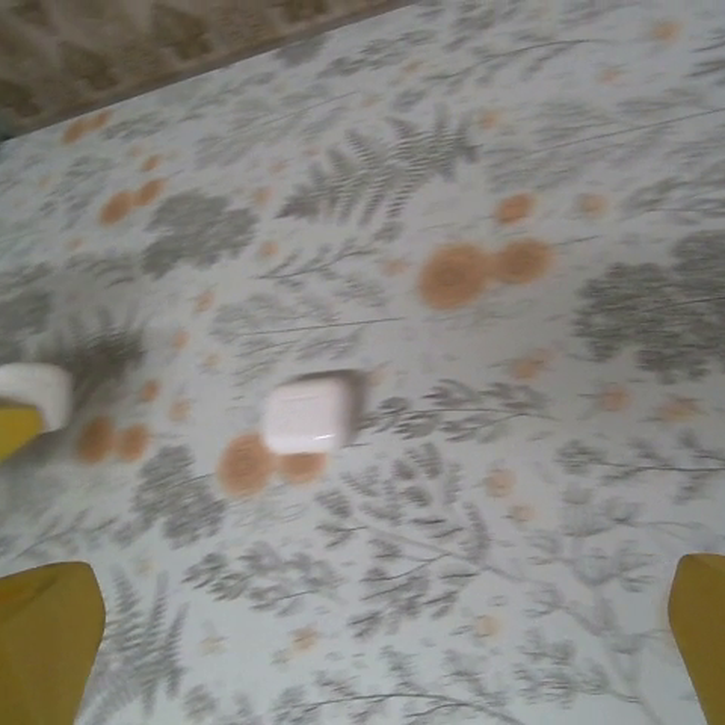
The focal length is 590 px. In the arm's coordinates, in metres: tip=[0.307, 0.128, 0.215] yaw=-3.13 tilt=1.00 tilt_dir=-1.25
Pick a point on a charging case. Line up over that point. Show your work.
Charging case: at (310, 411)
Going straight down, the gripper lands at: (584, 641)
Offset right in the picture ≈ -0.128 m
Offset up in the picture ≈ 0.124 m
Picture right, in the arm's axes = (cos(yaw), sin(yaw)) = (cos(-3.13), sin(-3.13)) = (-1.000, -0.012)
Picture up, in the arm's axes = (-sin(yaw), cos(yaw)) = (0.012, -1.000)
Move = offset right · picture right + offset up · picture up = -0.128 · (-1.000, -0.012) + 0.124 · (0.012, -1.000) = (0.129, -0.122) m
New position = tip + move = (0.307, 0.128) + (0.129, -0.122) = (0.436, 0.006) m
Length of the move = √(0.129² + (-0.122)²) = 0.178 m
Lined up to begin with (within 0.02 m)? 0.178 ≥ 0.02, so no
